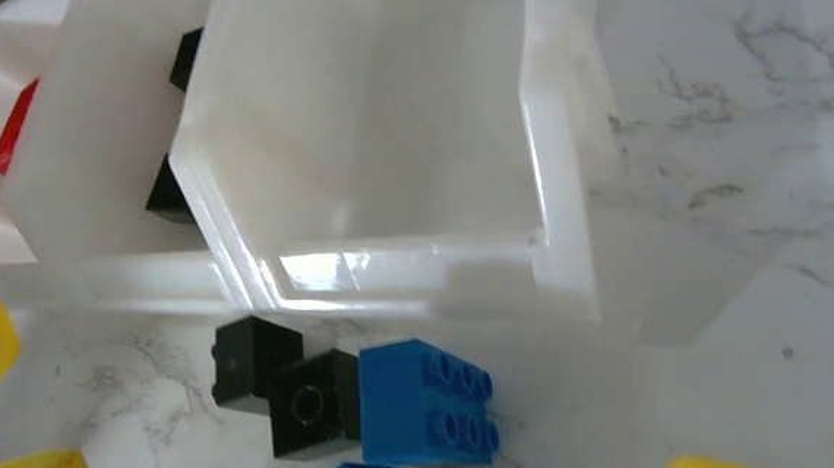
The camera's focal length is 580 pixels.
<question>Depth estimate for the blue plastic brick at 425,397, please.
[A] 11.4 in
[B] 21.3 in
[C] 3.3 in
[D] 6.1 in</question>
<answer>D</answer>
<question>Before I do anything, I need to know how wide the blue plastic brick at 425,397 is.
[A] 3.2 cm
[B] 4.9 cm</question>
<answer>A</answer>
